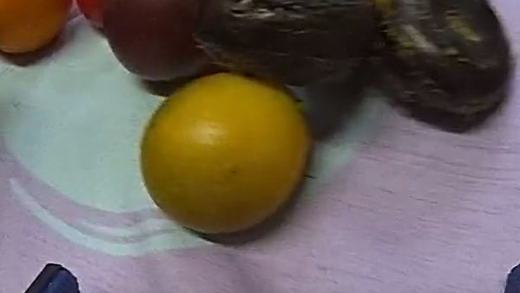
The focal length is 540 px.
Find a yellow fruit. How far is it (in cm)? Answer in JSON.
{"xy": [226, 147], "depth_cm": 11.2}
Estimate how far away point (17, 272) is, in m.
0.13
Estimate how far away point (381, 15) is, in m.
0.14
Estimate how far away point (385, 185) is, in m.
0.14
